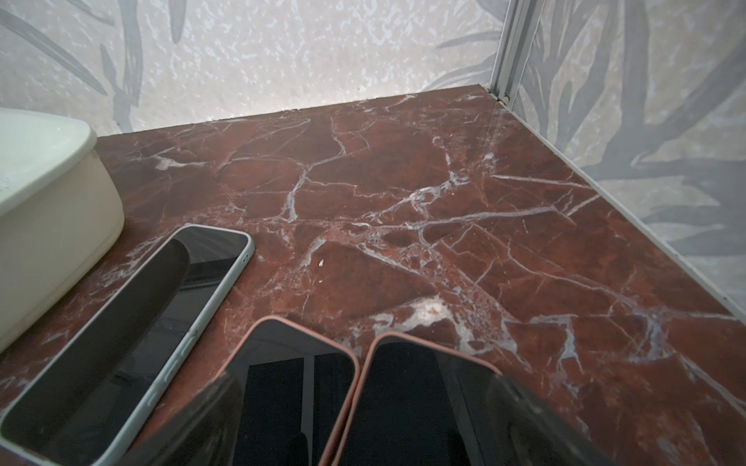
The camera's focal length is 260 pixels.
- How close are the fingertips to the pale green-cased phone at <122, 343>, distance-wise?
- 17.2 cm
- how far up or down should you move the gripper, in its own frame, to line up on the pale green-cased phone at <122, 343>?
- 4.5 cm down
